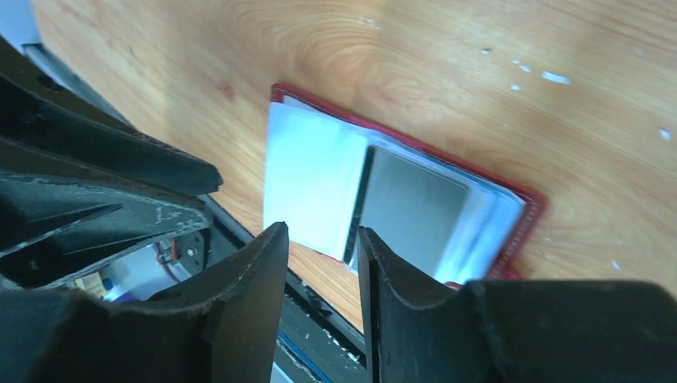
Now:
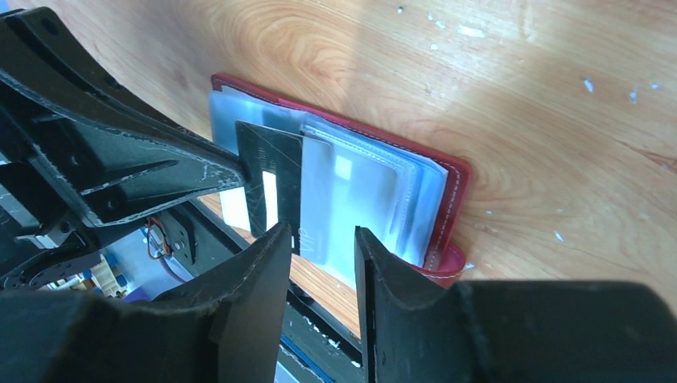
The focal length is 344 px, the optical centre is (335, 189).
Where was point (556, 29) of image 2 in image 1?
[640, 84]
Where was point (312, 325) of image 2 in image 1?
[332, 339]
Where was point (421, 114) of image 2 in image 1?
[491, 145]
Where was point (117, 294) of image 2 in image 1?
[101, 298]
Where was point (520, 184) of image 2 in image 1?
[583, 216]
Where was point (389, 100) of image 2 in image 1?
[460, 130]
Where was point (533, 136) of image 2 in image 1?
[603, 174]
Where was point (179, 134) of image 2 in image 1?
moved
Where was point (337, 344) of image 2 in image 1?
[357, 358]
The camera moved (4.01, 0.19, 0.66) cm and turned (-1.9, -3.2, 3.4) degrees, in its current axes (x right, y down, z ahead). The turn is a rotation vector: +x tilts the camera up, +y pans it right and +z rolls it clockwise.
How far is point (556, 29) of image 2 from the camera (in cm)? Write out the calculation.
Match in image 1: (640, 84)
Lens distortion: small
Without the rotation = (640, 84) rotated by (1.9, 3.2, -3.4) degrees = (672, 46)
Parallax in x = 672 - 556 = 116 px
Pixels from centre = 672 - 335 = 337 px
Depth = (focal length * move right - pixels from centre * move ahead) / parallax = (344 * 4.01 - 337 * 0.66) / 116 = (1379.44 - 222.42) / 116 = 1157.02 / 116 = 10.0 cm
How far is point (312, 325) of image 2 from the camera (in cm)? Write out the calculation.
Match in image 1: (332, 339)
Lens distortion: small
Without the rotation = (332, 339) rotated by (1.9, 3.2, -3.4) degrees = (360, 325)
Parallax in x = 360 - 312 = 48 px
Pixels from centre = 360 - 335 = 25 px
Depth = (focal length * move right - pixels from centre * move ahead) / parallax = (344 * 4.01 - 25 * 0.66) / 48 = (1379.44 - 16.5) / 48 = 1362.94 / 48 = 28.4 cm
